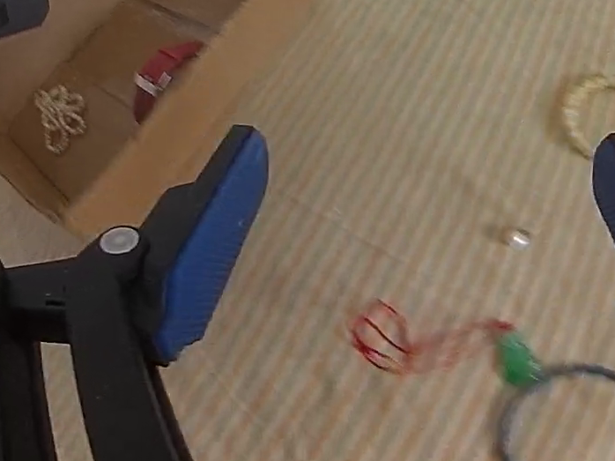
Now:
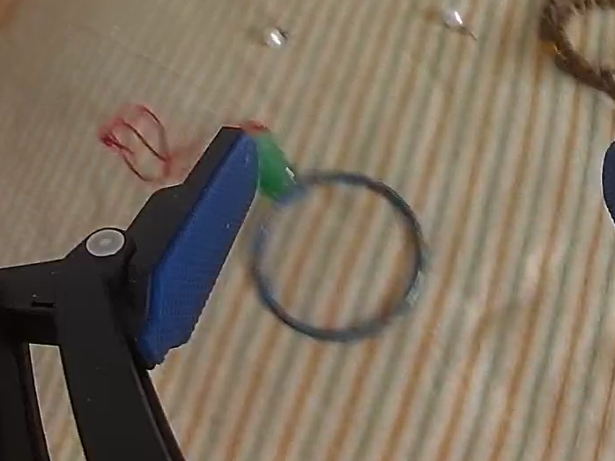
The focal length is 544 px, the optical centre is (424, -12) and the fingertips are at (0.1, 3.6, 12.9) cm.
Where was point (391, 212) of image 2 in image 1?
out of view
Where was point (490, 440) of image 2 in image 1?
out of view
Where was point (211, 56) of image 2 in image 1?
[448, 253]
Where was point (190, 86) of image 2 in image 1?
[429, 282]
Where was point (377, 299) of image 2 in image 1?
out of view
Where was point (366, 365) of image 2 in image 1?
out of view
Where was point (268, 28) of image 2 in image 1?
[509, 229]
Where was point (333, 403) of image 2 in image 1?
out of view
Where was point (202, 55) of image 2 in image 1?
[438, 250]
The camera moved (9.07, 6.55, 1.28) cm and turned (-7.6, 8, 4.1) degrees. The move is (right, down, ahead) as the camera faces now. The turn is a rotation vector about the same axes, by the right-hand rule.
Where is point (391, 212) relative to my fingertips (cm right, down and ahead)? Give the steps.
Match in image 1: out of view, so can't triangulate
Depth by eye ≈ 20.8 cm
Right of the camera ≈ -1.4 cm
Down from the camera ≈ 9.2 cm
Offset = (right, down, depth) - fingertips = (-1.4, 9.2, 20.8) - (0.1, 3.6, 12.9) = (-1.5, 5.6, 7.9) cm
Between the fingers? no
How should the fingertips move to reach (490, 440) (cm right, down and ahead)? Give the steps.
Match in image 1: out of view, so can't triangulate
Depth by eye ≈ 14.9 cm
Right of the camera ≈ 2.4 cm
Down from the camera ≈ 16.8 cm
Offset = (right, down, depth) - fingertips = (2.4, 16.8, 14.9) - (0.1, 3.6, 12.9) = (2.3, 13.2, 2.0) cm
Between the fingers? no
